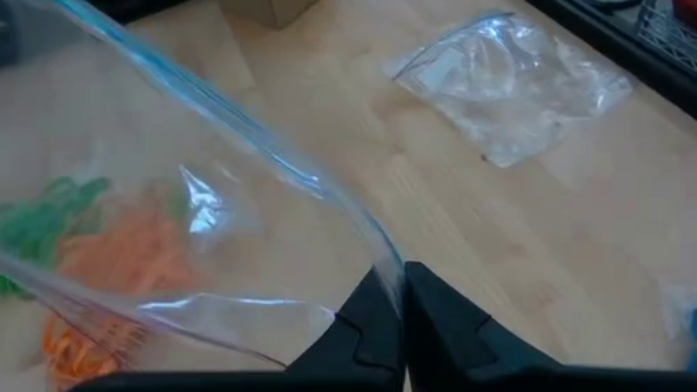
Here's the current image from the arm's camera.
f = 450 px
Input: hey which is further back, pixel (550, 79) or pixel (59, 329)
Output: pixel (550, 79)
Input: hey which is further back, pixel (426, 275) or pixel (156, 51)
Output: pixel (156, 51)
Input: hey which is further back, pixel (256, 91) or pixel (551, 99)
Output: pixel (256, 91)
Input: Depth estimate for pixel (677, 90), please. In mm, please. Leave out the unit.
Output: 357
